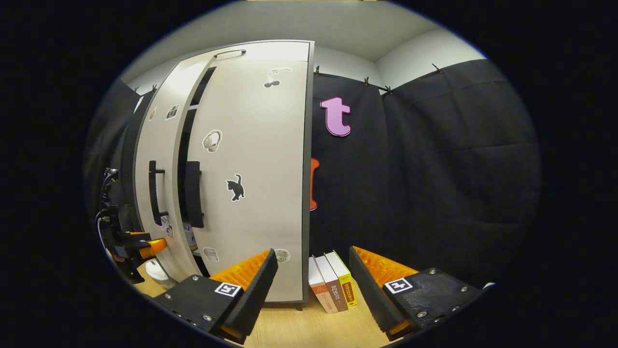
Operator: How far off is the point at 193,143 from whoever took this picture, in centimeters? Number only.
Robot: 23.4
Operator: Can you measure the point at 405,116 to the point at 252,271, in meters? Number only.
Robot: 1.134
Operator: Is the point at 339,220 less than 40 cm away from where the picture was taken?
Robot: No
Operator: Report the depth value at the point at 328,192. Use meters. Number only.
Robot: 0.785
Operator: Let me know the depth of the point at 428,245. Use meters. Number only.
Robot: 0.585
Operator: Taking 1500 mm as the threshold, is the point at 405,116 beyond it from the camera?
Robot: No
